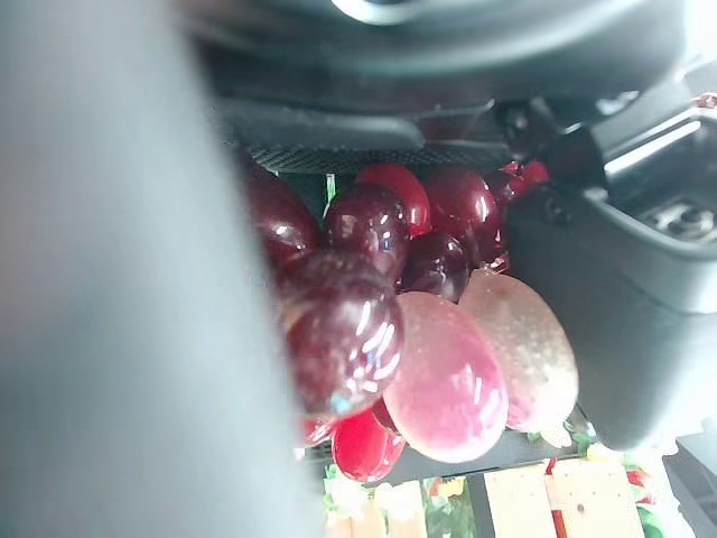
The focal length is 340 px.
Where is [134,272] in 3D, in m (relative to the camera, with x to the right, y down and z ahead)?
(-0.044, -0.002, 0.062)

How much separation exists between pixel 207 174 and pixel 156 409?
0.048 meters

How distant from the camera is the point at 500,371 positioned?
6.5cm

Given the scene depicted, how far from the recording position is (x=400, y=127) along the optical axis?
6.0 centimetres

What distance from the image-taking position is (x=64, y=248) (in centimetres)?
5.6

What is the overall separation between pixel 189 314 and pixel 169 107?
0.134 ft

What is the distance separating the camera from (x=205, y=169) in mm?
73

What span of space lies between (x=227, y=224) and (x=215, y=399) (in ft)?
0.115

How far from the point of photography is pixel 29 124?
0.056m

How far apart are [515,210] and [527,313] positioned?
0.021m

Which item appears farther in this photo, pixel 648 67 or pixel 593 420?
pixel 593 420

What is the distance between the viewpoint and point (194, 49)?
0.044 metres

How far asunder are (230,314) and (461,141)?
57 millimetres

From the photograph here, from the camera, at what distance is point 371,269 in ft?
0.220

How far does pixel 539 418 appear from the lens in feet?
0.222

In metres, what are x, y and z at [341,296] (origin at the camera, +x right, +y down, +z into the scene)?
(-0.006, 0.003, 0.059)

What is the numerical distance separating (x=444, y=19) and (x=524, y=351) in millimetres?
56

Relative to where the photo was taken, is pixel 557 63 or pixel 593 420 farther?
pixel 593 420

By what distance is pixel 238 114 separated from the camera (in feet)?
0.185

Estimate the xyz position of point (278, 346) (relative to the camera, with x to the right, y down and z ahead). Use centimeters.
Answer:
(-1.7, 1.1, 5.7)

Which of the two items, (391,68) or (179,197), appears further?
(179,197)
